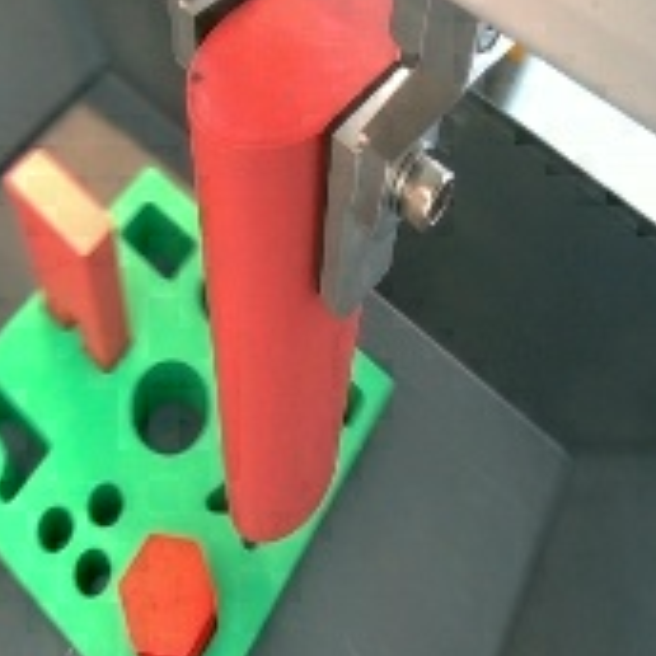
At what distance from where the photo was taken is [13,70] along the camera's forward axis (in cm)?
49.3

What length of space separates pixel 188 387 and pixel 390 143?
331 mm

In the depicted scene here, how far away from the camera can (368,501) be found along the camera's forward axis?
443mm

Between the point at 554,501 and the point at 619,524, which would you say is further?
the point at 554,501

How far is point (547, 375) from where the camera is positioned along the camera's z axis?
46.9cm

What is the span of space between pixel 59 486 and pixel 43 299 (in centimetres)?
10.4

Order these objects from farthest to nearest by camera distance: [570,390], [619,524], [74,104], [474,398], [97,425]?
[74,104]
[474,398]
[570,390]
[619,524]
[97,425]

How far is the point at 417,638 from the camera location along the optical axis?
0.41m

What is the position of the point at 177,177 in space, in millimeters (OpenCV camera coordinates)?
(-136, -102, 523)

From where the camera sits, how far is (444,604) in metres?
0.42

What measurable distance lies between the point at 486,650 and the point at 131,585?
251mm

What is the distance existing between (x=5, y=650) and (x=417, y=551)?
28.2 centimetres

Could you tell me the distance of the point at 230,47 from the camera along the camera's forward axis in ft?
0.44

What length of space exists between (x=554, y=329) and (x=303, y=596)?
229 millimetres

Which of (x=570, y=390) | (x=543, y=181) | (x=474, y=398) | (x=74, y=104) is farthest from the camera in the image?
(x=74, y=104)

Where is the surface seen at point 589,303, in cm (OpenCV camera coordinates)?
(17.6, -1.3, 42.5)

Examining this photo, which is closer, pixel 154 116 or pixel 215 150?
pixel 215 150

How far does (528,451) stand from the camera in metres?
0.48

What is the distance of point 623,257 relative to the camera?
0.40 meters

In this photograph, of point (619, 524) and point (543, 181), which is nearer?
point (543, 181)

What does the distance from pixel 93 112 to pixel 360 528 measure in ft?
1.21

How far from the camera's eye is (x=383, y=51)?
130mm

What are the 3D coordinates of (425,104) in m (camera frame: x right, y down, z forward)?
(0.018, -0.032, 0.116)
